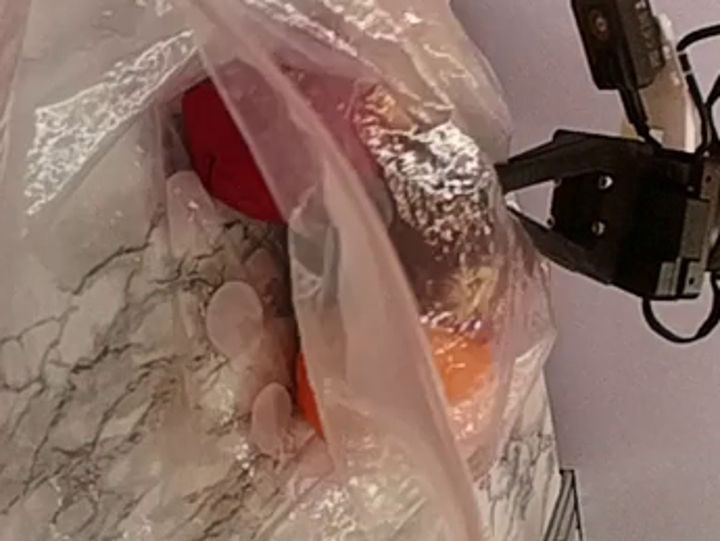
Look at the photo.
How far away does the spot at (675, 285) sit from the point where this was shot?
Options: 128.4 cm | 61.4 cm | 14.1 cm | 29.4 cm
29.4 cm
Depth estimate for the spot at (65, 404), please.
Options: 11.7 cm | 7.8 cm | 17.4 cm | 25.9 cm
17.4 cm
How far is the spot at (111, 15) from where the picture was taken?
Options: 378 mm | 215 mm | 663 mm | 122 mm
215 mm
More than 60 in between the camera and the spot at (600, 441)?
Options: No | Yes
No
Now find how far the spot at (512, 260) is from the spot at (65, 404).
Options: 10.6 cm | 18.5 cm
18.5 cm
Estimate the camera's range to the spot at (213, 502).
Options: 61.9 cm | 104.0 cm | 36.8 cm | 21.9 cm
21.9 cm
